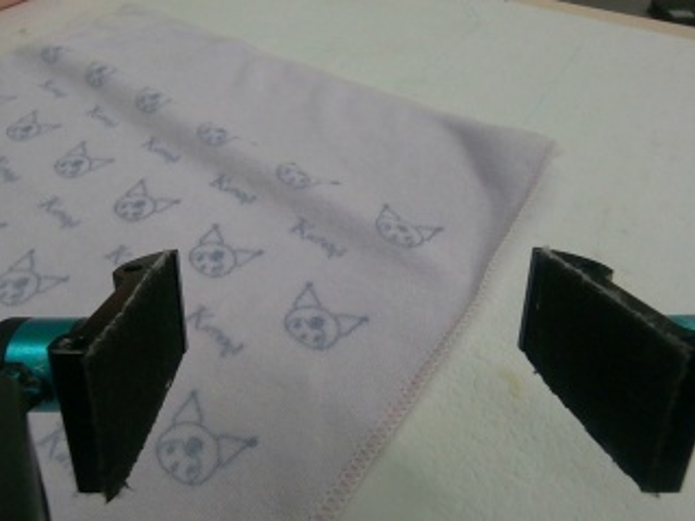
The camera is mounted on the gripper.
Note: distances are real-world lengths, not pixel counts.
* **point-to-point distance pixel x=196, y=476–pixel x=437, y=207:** 5.9 inches
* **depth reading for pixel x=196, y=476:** 5.6 inches
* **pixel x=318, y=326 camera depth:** 7.0 inches
